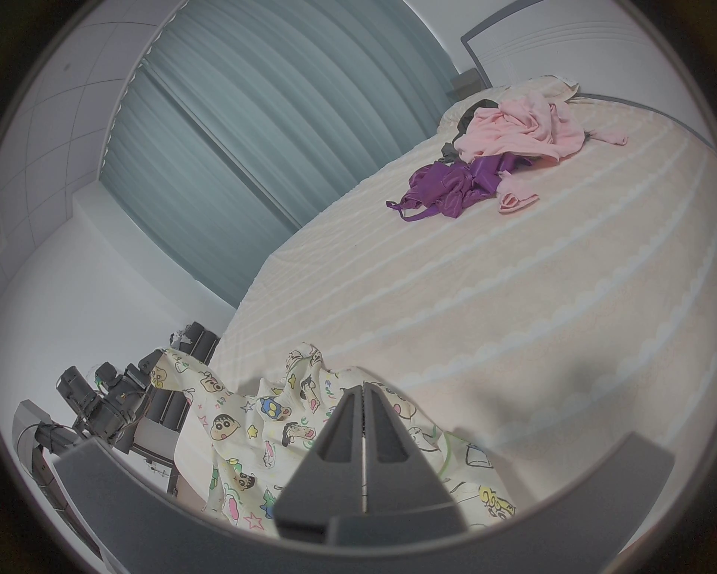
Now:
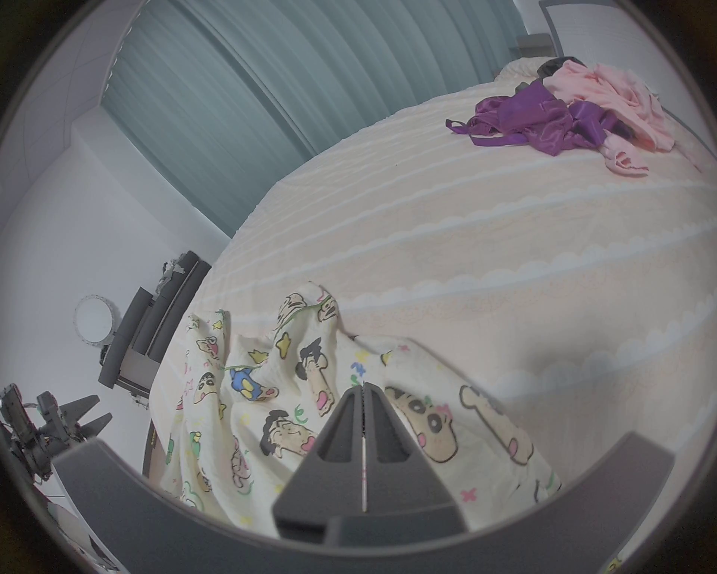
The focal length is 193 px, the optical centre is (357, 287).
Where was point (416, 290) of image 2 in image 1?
[361, 339]
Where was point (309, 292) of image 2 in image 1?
[303, 349]
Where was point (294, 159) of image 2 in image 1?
[282, 234]
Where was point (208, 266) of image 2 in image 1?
[215, 335]
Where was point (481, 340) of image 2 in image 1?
[391, 360]
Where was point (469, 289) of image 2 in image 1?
[386, 333]
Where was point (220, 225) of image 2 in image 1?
[224, 297]
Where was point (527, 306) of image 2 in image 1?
[415, 337]
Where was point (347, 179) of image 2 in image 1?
[324, 259]
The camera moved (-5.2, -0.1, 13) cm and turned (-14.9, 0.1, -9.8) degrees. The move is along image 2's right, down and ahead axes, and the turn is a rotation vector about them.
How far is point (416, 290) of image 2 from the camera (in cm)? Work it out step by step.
Match in image 1: (361, 339)
Lens distortion: small
With the camera's turn undone = (361, 339) rotated by (14.9, -0.1, 9.8) degrees = (356, 288)
Shift in x = 356 − 416 = -60 px
Pixels from centre = 356 − 357 = -1 px
Depth = (focal length × move right − pixels from centre × move ahead) / shift = (193 × (-5.2) − (-1) × 13) / (-60) = (-1003.6 − (-13)) / (-60) = -990.6 / (-60) = 16.5 cm
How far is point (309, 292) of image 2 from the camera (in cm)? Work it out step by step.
Match in image 1: (303, 349)
Lens distortion: small
With the camera's turn undone = (303, 349) rotated by (14.9, -0.1, 9.8) degrees = (300, 288)
Shift in x = 300 − 309 = -9 px, too small to triangulate
Estimated depth ≈ 22.3 cm
